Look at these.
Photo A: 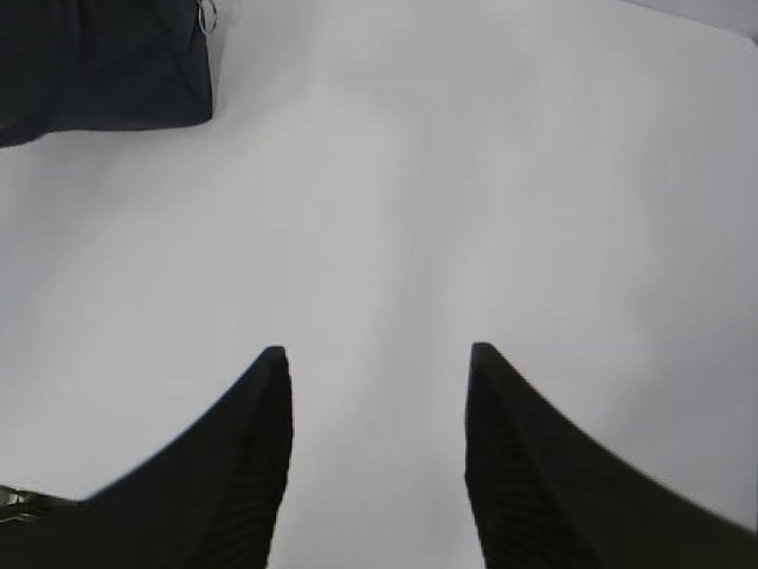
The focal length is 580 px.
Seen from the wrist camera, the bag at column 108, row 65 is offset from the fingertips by 7.0 inches to the left.
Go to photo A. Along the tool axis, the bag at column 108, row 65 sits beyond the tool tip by 13.0 inches.
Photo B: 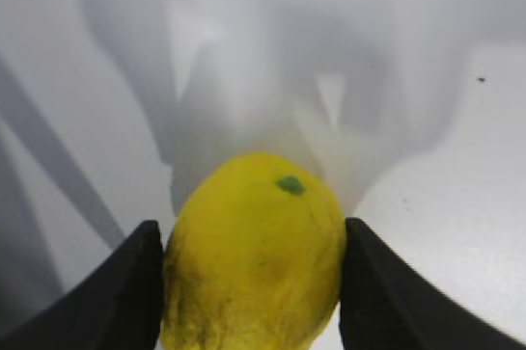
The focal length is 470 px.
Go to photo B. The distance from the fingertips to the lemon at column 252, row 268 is 0.6 inches.
